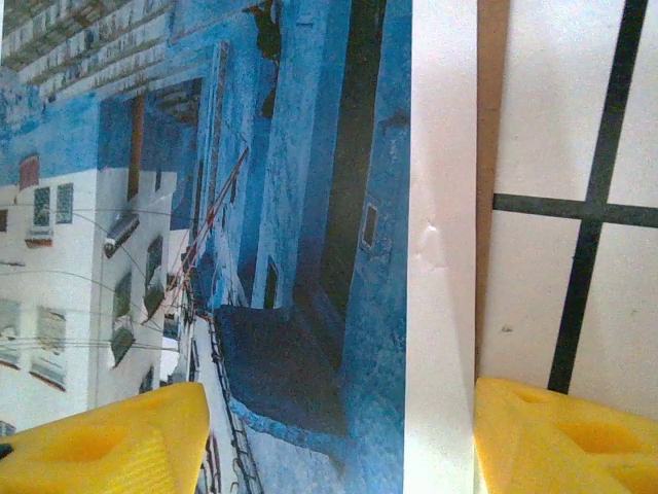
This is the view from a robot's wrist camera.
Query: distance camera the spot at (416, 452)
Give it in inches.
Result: Approx. 3.9 inches.
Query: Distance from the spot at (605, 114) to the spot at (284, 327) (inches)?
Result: Approx. 3.8 inches.
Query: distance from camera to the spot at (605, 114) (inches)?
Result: Approx. 3.3 inches.
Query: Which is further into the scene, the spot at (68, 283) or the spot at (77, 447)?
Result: The spot at (68, 283).
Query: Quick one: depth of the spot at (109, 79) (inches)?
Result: Approx. 7.3 inches.
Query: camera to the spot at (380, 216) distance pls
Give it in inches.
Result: Approx. 4.2 inches.
